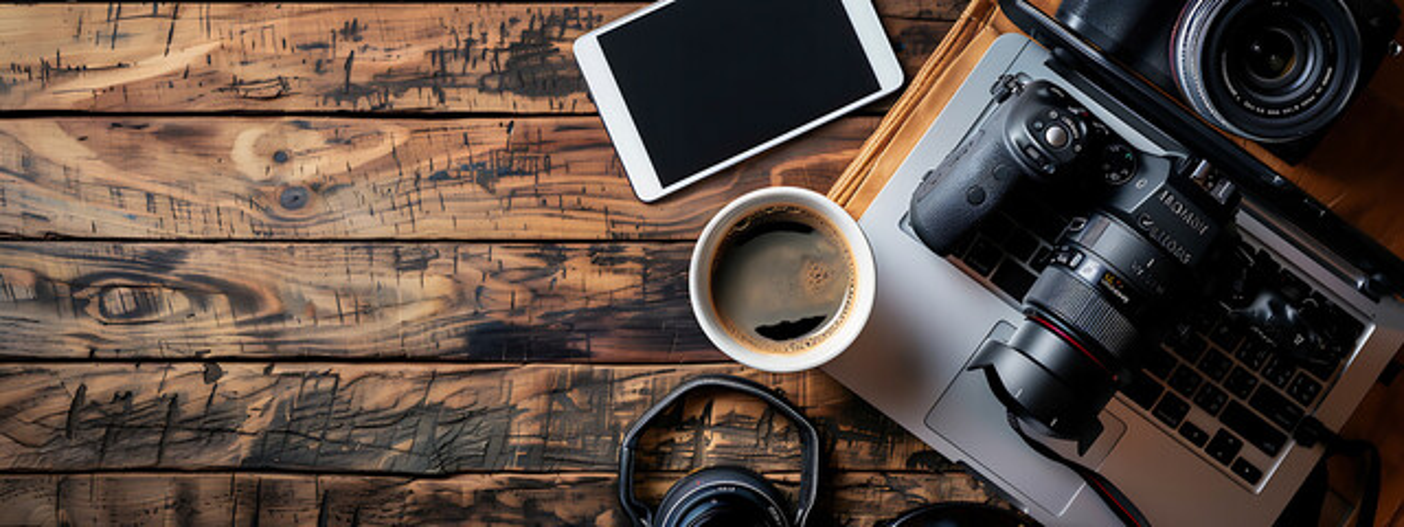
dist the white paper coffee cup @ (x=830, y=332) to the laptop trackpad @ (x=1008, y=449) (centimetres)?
14.7 centimetres
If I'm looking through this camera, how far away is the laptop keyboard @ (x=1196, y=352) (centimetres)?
73.3 centimetres
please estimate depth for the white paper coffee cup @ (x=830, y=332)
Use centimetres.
71.8 centimetres
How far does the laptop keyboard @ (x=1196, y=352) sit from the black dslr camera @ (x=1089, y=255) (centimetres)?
11.9 centimetres
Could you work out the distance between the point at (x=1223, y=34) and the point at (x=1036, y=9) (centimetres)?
12.1 centimetres
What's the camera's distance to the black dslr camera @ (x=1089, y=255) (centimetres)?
67.5 centimetres
